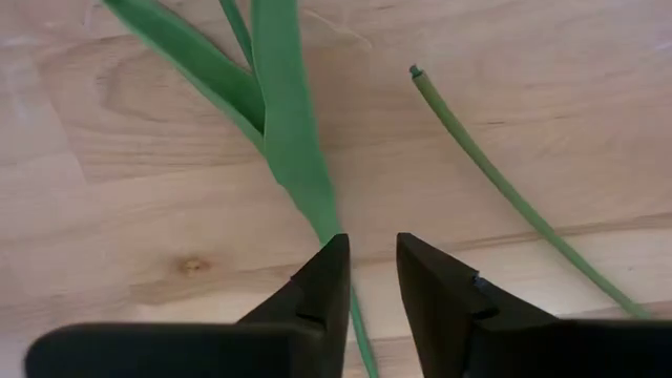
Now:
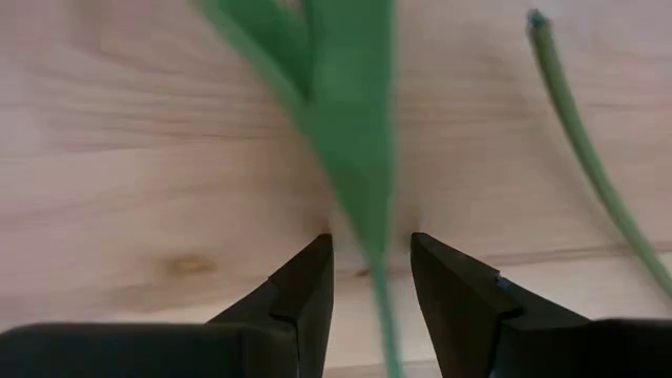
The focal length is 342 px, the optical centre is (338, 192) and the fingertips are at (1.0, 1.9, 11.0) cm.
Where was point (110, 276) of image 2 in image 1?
[128, 276]
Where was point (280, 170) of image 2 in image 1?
[256, 186]
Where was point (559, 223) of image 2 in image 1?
[475, 217]
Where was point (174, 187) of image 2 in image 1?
[177, 203]
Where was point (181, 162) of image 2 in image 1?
[180, 184]
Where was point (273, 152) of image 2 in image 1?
[249, 173]
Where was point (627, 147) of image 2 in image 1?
[519, 154]
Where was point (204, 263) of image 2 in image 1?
[204, 261]
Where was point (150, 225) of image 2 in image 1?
[159, 233]
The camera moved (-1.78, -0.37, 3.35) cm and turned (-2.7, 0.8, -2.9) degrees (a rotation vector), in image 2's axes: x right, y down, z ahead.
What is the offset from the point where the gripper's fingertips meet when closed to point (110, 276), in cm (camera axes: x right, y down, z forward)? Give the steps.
Match in image 1: (128, 276)
Lens distortion: small
With the camera's turn undone = (128, 276) rotated by (2.7, -0.8, 2.9) degrees = (120, 249)
Parallax in y = 249 - 276 = -27 px
Pixels from centre = 249 - 192 = 57 px
Depth = (focal length × move down - pixels from centre × move ahead) / parallax = (342 × (-0.37) - 57 × 3.35) / (-27) = (-126.54 - 190.95) / (-27) = -317.49 / (-27) = 11.8 cm
Right of the camera = (x - centre x) × depth / focal length = (110 - 338) × 11.8 / 342 = -7.9 cm
Down from the camera = (y - centre y) × depth / focal length = (276 - 192) × 11.8 / 342 = 2.9 cm
From the fingertips = (right, down, depth) - fingertips = (-7.9, 2.9, 11.8) - (1.0, 1.9, 11.0) = (-8.9, 1.0, 0.8) cm
Between the fingers? no
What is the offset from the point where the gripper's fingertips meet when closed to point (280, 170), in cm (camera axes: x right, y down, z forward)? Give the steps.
Match in image 1: (256, 186)
Lens distortion: small, but there's too little parallax to triangulate reliably
Depth ≈ 10.2 cm
Right of the camera = (x - centre x) × depth / focal length = (280 - 338) × 10.2 / 342 = -1.7 cm
Down from the camera = (y - centre y) × depth / focal length = (170 - 192) × 10.2 / 342 = -0.7 cm
From the fingertips = (right, down, depth) - fingertips = (-1.7, -0.7, 10.2) - (1.0, 1.9, 11.0) = (-2.7, -2.6, -0.8) cm
Between the fingers? no
